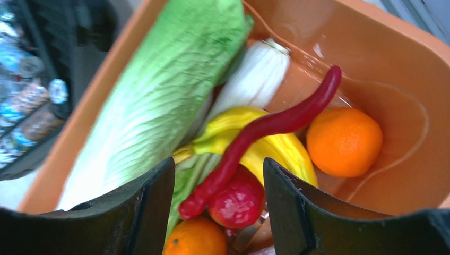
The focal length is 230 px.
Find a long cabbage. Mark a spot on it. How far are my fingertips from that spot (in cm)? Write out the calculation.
Where the fingertips would meet: pixel (219, 160), depth: about 14.9 cm
Long cabbage: pixel (194, 40), depth: about 18.5 cm
Ahead = object depth - fingertip depth = 18.5 - 14.9 = 3.6 cm
Right of the fingertips: about -2.1 cm
Down from the fingertips: about -9.2 cm
Straight-line distance = sqrt(ahead^2 + right^2 + down^2) = sqrt(3.6^2 + (-2.1)^2 + (-9.2)^2) = 10.1 cm
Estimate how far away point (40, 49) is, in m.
0.380
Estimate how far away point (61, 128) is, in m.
0.368
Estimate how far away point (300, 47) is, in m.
0.271
